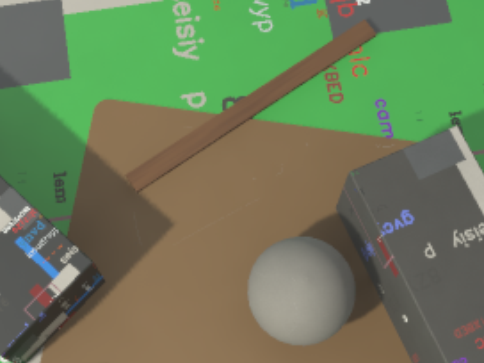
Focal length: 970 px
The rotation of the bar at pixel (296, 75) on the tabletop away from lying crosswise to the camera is 35 degrees.
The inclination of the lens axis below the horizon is 73 degrees.
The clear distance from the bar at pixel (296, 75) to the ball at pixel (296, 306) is 7.8 centimeters.
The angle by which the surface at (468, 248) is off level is 0 degrees.
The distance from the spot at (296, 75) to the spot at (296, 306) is 15.5 centimeters.
